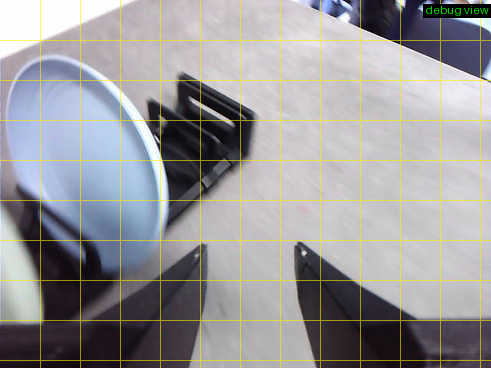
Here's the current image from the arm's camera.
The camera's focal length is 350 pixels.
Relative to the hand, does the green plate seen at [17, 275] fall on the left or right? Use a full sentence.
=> To grasp the green plate seen at [17, 275], the jaws have to slide left.
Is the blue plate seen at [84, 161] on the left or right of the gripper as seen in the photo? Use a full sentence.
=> Horizontally, the blue plate seen at [84, 161] is offset from the gripper to the left.
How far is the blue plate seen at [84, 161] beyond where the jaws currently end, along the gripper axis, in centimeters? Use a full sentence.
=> Along the gripper's pointing direction, the blue plate seen at [84, 161] lies ahead of the fingertips by 19.8 centimetres.
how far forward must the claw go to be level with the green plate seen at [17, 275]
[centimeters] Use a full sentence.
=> The axial distance from the jaws to the green plate seen at [17, 275] is 6.2 centimetres.
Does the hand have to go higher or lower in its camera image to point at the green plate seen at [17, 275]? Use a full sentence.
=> To aim directly at the green plate seen at [17, 275], the end effector must shift, in its own camera frame, down.
